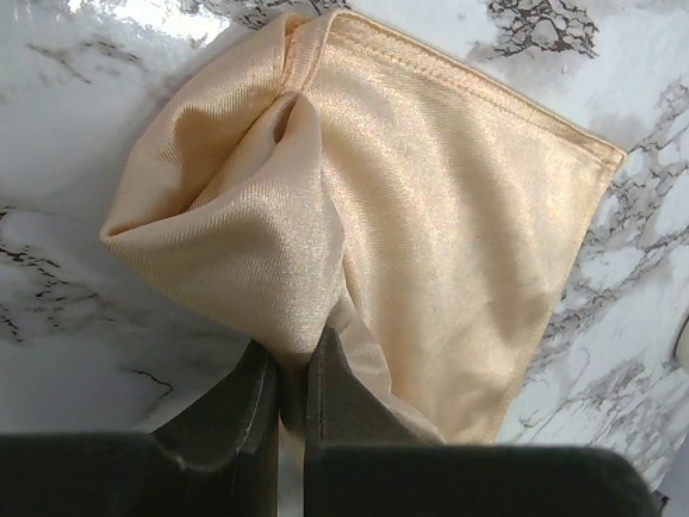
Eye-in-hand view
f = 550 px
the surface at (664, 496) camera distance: 28.1 inches
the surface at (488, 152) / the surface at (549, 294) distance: 3.8 inches
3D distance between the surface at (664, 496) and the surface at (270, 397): 31.7 inches
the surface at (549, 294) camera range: 9.9 inches
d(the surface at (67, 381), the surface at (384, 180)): 3.9 inches
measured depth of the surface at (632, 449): 20.1 inches
